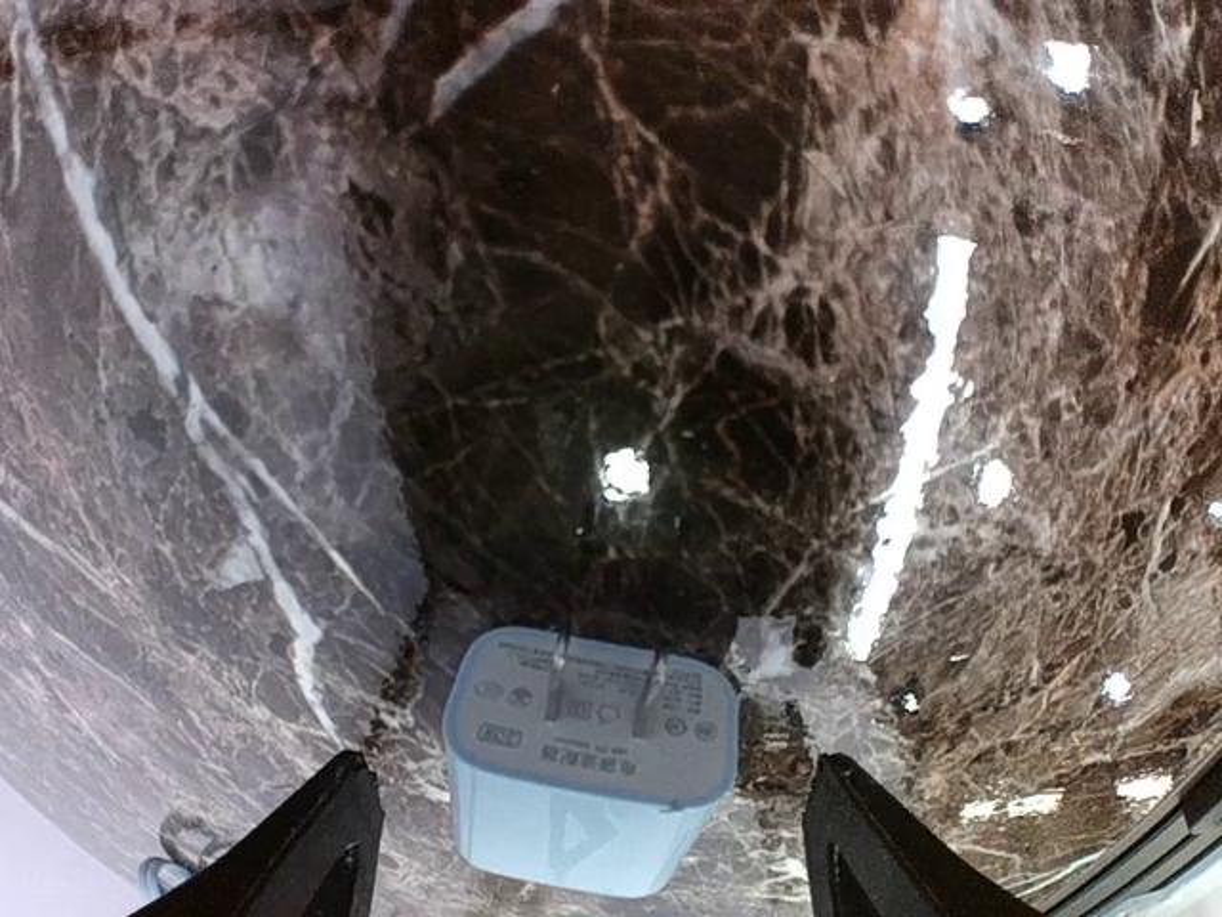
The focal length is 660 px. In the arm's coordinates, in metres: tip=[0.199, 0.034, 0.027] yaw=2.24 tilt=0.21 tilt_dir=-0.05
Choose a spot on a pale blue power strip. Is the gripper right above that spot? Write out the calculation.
Pale blue power strip: pixel (592, 755)
Spot straight below the gripper: (595, 792)
Offset right in the picture: about 0.000 m
Offset up in the picture: about 0.016 m
Picture right, in the arm's axes = (cos(yaw), sin(yaw)) = (cos(2.24), sin(2.24)) = (-0.620, 0.784)
Picture up, in the arm's axes = (-sin(yaw), cos(yaw)) = (-0.784, -0.620)
Move = offset right * picture right + offset up * picture up = 0.000 * (-0.620, 0.784) + 0.016 * (-0.784, -0.620) = (-0.013, -0.010) m
Target = tip + move = (0.199, 0.034) + (-0.013, -0.010) = (0.186, 0.024) m
Distance to move = sqrt((-0.013)^2 + (-0.010)^2) = 0.016 m
Lined up (within 0.02 m)? 0.016 < 0.02, so yes
